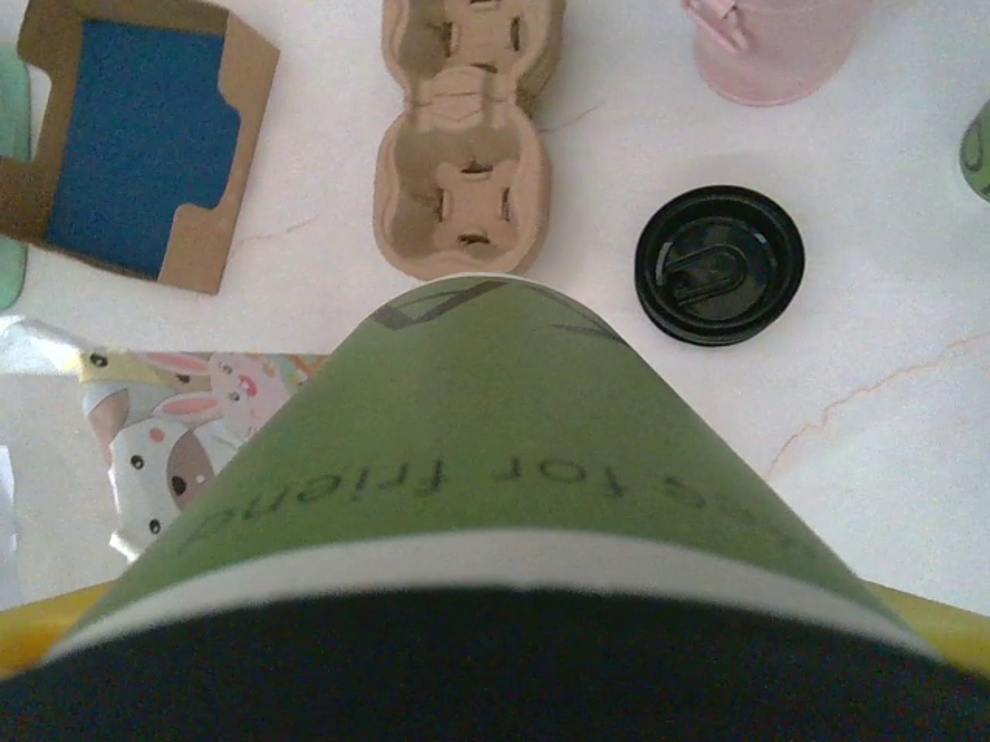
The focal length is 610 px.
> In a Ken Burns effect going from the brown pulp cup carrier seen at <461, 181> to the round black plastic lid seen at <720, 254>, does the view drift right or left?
Right.
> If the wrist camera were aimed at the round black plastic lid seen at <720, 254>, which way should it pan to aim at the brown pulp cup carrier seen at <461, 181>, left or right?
Left.
